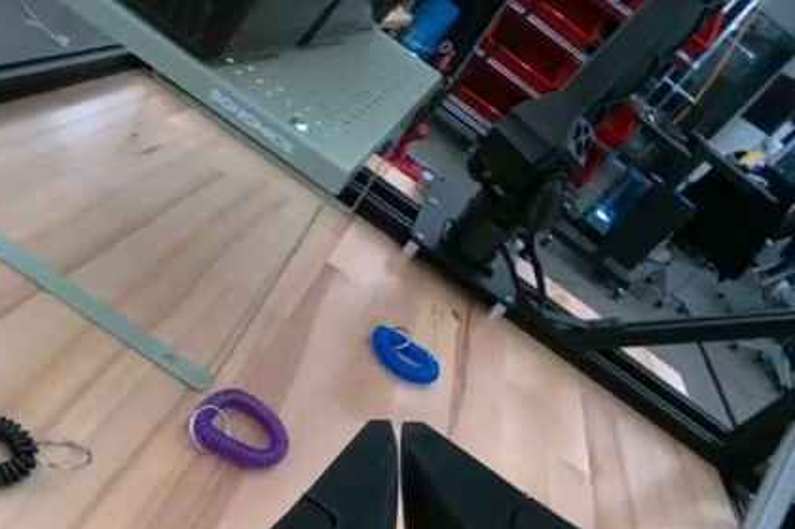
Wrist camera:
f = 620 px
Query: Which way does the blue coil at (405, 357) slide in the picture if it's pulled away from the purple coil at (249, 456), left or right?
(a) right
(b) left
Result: a
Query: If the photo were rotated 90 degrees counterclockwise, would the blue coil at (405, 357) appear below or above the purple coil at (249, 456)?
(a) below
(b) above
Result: b
